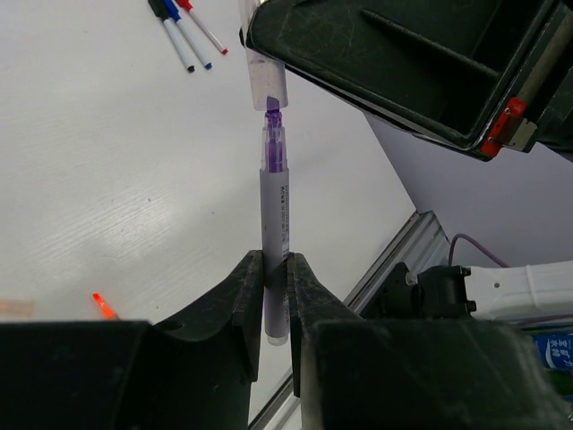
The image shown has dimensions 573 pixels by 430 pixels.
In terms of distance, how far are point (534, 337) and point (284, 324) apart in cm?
75.3

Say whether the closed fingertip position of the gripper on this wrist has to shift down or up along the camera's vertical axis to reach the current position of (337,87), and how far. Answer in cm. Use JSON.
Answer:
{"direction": "up", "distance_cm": 6.1}

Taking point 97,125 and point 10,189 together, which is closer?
point 10,189

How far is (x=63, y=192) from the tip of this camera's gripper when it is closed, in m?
0.272

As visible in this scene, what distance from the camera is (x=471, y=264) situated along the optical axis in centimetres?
77.2

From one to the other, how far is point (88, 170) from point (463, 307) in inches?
18.25

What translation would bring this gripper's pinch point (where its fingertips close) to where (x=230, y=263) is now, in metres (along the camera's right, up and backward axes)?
(-0.064, -0.036, -0.267)

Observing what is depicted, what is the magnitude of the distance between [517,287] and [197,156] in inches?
16.66

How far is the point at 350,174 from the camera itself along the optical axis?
628 millimetres

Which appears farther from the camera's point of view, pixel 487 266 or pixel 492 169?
pixel 487 266

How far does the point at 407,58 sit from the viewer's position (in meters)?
0.118

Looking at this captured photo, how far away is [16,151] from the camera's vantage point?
0.308 meters

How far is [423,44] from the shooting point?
115 mm

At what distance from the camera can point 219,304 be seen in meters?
0.089

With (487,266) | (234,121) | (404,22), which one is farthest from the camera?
(487,266)

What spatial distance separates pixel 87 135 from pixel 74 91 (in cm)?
4.9

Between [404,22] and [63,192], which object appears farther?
[63,192]

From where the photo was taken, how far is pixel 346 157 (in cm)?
63.8

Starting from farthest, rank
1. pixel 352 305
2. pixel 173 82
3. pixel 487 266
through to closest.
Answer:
1. pixel 487 266
2. pixel 352 305
3. pixel 173 82

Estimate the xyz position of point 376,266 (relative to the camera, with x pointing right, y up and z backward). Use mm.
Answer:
(149, -79, -597)

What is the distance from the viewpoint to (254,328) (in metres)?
0.109

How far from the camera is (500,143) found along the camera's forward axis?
0.124 meters

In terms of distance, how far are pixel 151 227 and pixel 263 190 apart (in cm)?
27.0

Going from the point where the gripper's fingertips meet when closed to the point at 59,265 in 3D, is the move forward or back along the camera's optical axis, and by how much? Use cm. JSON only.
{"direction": "forward", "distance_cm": 15.5}

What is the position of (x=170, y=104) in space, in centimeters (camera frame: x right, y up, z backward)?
(-14.5, 14.1, -42.6)

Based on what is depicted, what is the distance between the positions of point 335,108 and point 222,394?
65.0 centimetres

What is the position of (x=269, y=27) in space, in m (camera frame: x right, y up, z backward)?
(-0.006, 0.059, -0.107)
